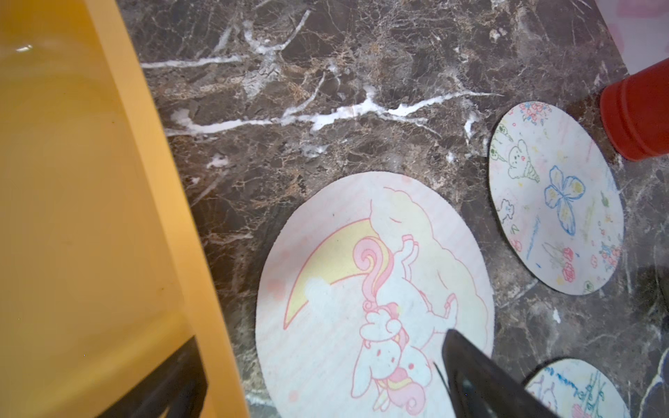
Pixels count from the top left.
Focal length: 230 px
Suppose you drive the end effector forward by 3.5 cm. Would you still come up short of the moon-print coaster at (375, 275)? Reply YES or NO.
YES.
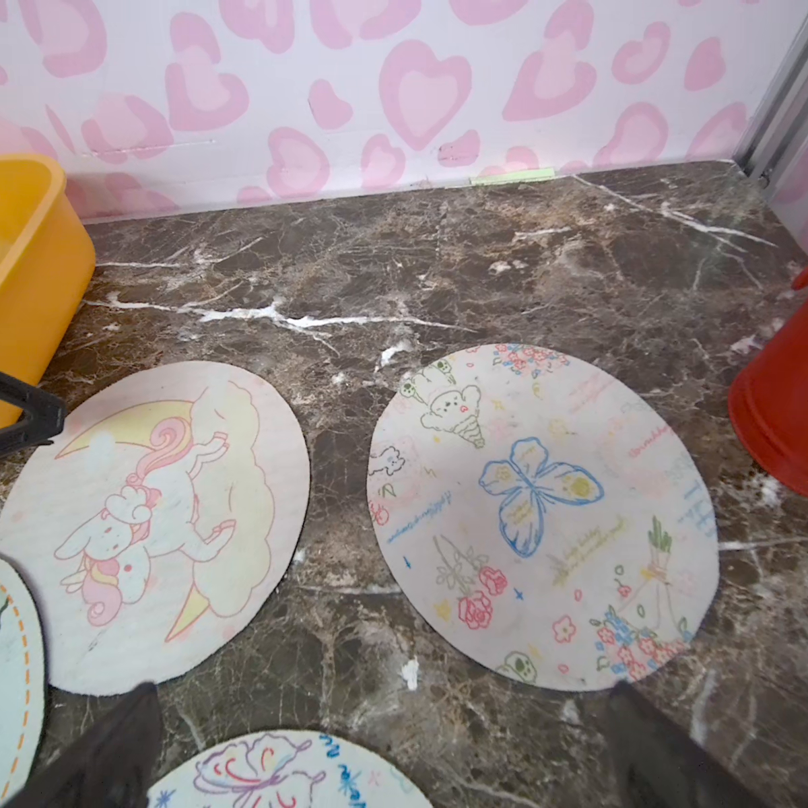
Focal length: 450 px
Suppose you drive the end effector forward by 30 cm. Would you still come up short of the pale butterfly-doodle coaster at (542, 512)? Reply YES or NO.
NO.
